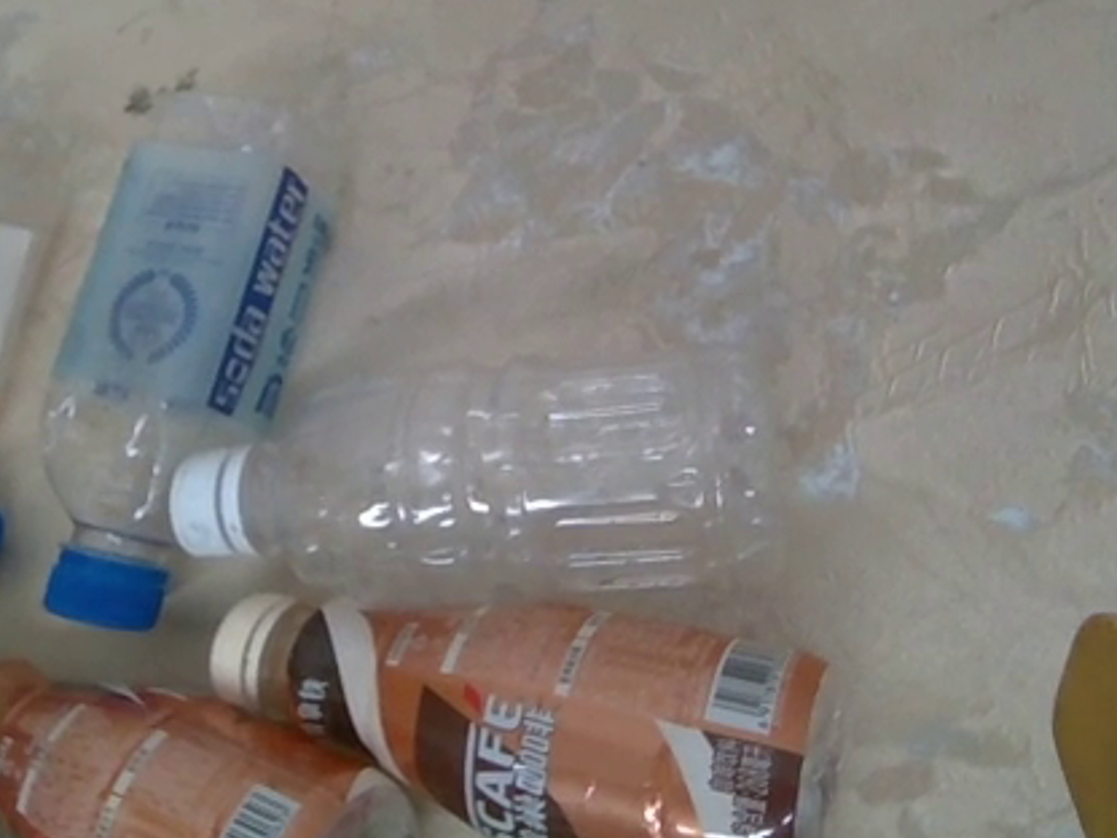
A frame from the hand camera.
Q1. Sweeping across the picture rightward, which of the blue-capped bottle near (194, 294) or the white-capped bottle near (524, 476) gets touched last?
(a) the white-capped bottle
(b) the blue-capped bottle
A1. a

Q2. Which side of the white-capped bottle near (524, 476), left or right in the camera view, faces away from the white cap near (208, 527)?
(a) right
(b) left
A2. a

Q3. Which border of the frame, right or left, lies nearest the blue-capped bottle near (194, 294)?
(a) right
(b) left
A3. b

